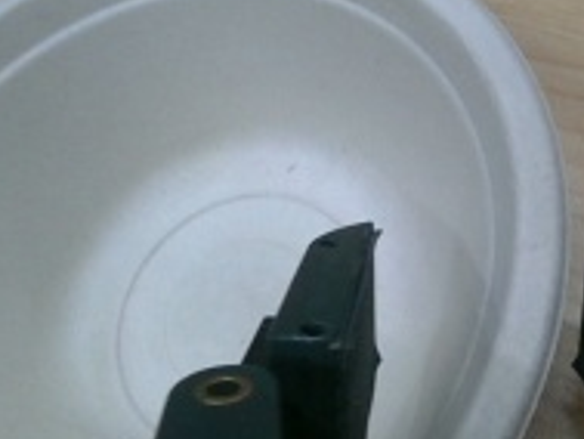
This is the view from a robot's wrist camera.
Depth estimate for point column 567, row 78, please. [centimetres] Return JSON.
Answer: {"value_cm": 15.0}
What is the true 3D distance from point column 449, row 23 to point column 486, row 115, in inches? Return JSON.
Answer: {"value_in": 0.7}
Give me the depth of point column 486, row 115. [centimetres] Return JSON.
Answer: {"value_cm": 10.2}
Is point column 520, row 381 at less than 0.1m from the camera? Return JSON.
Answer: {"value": true}
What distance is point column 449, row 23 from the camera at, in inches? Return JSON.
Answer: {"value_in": 4.2}
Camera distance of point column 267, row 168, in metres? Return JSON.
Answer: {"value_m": 0.161}
